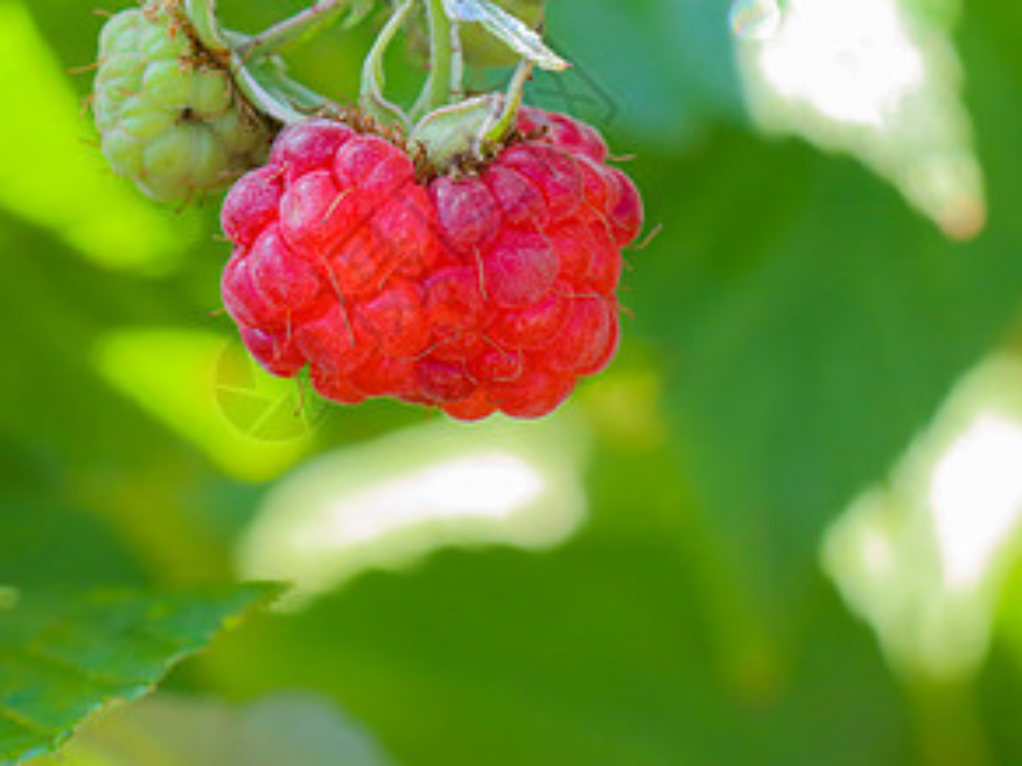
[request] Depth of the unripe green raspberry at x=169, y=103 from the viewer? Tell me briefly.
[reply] Looks like 165 millimetres.
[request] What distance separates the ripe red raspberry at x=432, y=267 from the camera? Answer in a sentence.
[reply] It's 160 millimetres away.
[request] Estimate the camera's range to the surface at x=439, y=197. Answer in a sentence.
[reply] The camera is 160 millimetres from the surface at x=439, y=197.
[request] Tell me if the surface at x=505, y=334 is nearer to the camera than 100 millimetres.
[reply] No
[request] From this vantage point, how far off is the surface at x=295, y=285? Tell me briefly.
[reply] 159 millimetres, roughly.
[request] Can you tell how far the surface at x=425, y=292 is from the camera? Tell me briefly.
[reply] Maybe 160 millimetres.
